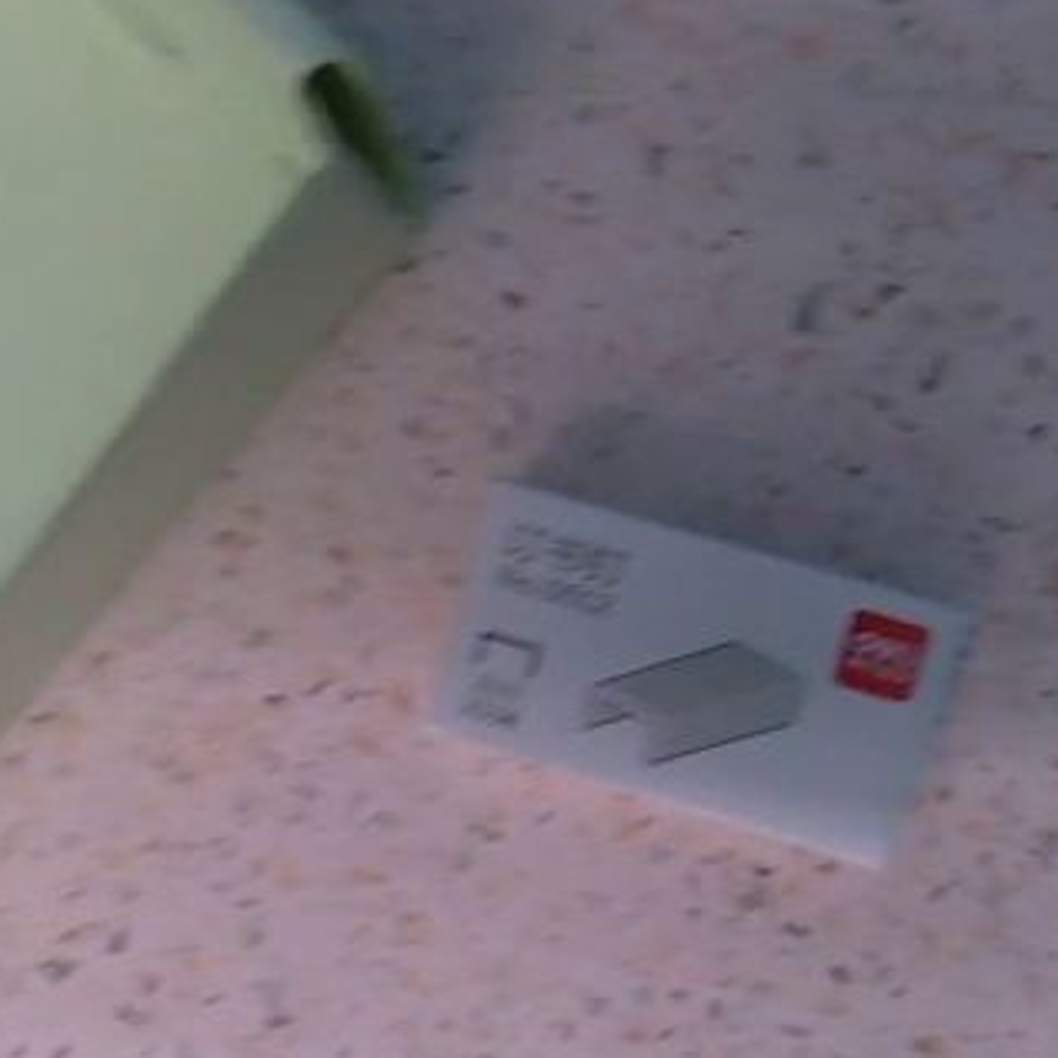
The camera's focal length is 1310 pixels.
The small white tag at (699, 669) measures 2.8 cm across.
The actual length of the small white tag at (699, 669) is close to 5.3 cm.
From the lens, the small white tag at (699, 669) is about 14.3 cm away.
